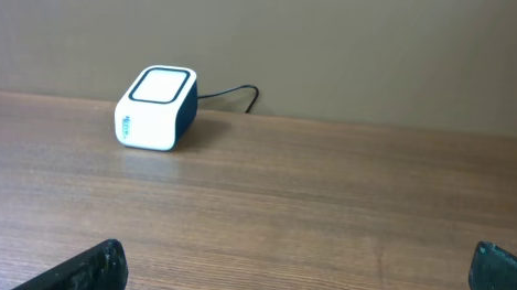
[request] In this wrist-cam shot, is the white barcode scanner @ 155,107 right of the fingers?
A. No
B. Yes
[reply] A. No
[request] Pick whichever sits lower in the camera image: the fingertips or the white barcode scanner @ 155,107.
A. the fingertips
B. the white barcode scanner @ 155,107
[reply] A. the fingertips
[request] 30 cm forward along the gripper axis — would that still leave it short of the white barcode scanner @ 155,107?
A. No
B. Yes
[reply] B. Yes
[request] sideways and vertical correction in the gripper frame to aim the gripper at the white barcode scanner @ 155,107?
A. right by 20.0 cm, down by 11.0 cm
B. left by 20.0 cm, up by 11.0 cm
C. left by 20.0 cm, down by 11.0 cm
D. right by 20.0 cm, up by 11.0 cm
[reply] C. left by 20.0 cm, down by 11.0 cm
